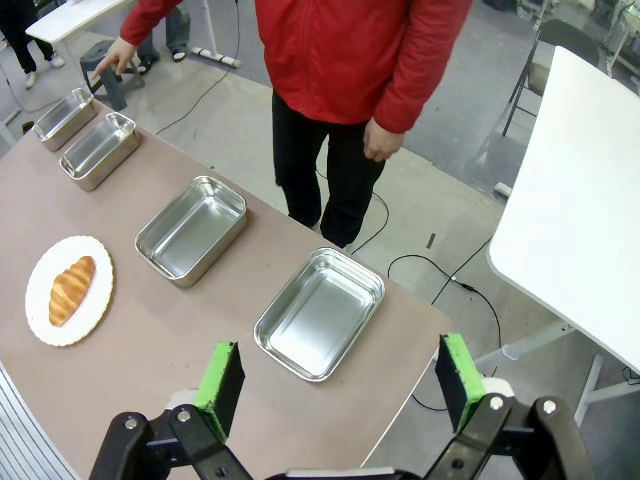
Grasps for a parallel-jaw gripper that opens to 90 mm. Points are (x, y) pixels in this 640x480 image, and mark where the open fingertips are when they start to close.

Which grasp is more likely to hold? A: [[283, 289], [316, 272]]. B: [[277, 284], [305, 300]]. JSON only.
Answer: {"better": "B", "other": "finger_hits_object"}

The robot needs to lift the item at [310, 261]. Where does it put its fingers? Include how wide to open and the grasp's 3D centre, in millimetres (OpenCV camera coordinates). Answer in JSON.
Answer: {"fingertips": [[282, 274], [317, 290]], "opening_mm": 61, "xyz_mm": [-32, 56, 562]}

